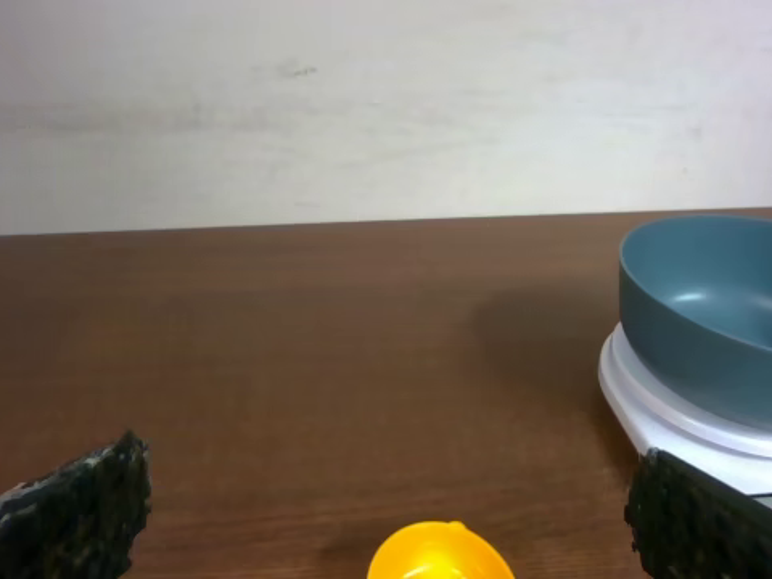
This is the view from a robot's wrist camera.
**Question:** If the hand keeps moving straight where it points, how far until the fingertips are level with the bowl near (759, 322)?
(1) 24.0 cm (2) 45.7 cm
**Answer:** 1

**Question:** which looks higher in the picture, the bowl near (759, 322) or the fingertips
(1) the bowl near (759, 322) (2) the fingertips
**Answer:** 1

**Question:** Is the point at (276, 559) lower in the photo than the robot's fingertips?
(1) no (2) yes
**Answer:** 2

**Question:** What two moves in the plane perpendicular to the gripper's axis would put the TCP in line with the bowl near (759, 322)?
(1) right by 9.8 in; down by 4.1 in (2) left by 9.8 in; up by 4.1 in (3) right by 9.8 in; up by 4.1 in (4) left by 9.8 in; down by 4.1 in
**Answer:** 1

